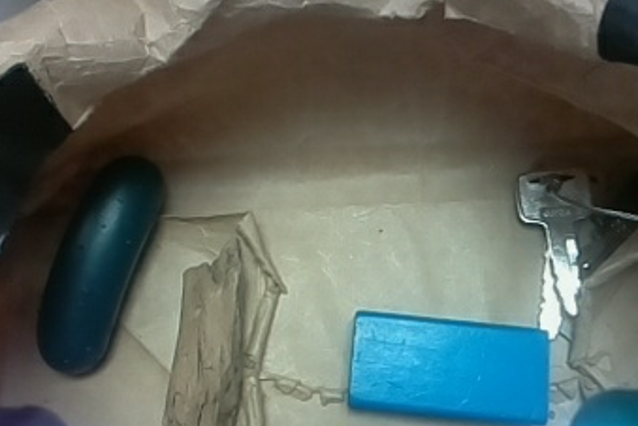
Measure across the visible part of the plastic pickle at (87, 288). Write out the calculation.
Actual size ≈ 7.5 cm
Opposite edges: (55, 370), (139, 158)
Size in the image = √((139 - 55)² + (370 - 158)²) = 228 px
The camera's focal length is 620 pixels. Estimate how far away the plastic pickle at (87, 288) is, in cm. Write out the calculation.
Distance from the camera = focal length · actual size / size in the image = 620 · 7.5 / 228 = 20.4 cm
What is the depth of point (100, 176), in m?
0.21
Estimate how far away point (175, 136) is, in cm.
21.3
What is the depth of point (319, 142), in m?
0.22
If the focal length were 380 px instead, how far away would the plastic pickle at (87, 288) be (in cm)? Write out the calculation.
Distance from the camera = focal length · actual size / size in the image = 380 · 7.5 / 228 = 12.5 cm
